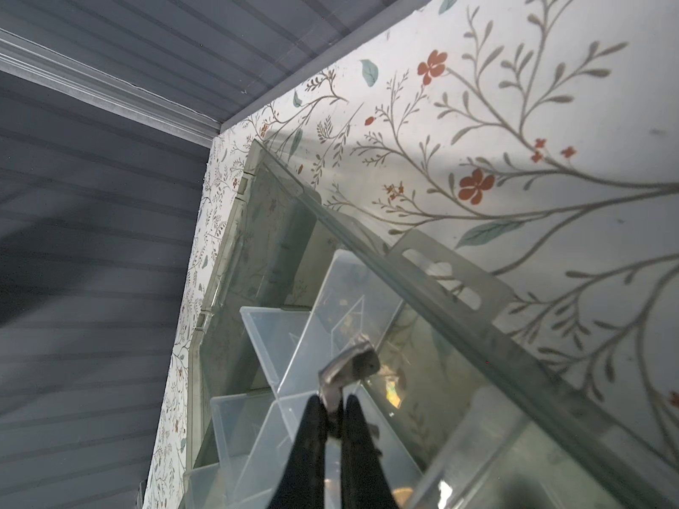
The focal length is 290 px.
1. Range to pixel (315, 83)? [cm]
26.3
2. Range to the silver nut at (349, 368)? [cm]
9.8
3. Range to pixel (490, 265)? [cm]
12.3
